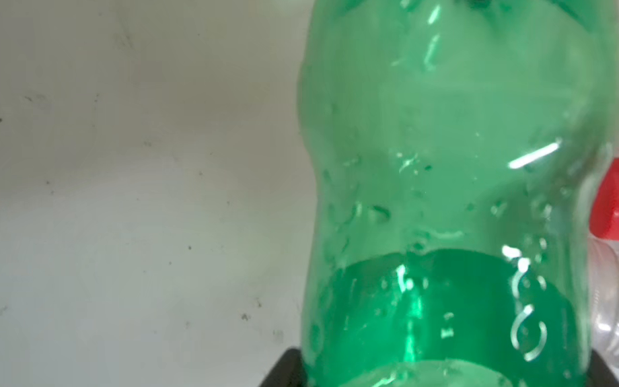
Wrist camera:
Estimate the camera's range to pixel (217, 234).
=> Roughly 18.1cm from the viewpoint.
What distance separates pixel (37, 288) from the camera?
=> Close to 18.8cm.
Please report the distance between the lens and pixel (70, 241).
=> Approximately 18.4cm.
